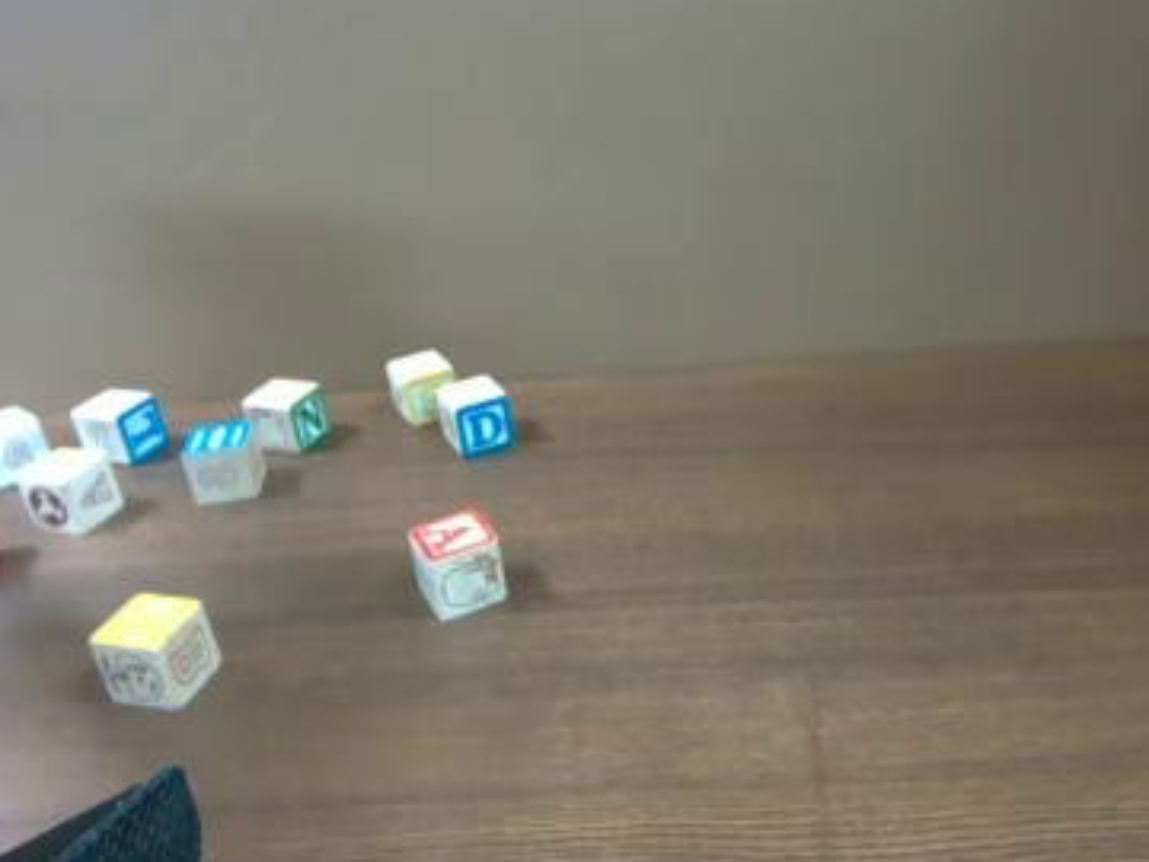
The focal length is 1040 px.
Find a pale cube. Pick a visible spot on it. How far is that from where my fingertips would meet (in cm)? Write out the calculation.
Where the fingertips would meet: pixel (696, 837), depth ≈ 9.5 cm
Pale cube: pixel (151, 646), depth ≈ 37.2 cm
Ahead = object depth − fingertip depth = 37.2 − 9.5 = 27.7 cm
Right of the fingertips ≈ -19.7 cm
Down from the fingertips ≈ 3.4 cm
Total distance = √(ahead² + right² + down²) = √(27.7² + (-19.7)² + 3.4²) = 34.2 cm
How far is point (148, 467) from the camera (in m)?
0.554
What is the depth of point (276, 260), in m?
0.595
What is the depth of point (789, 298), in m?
0.625
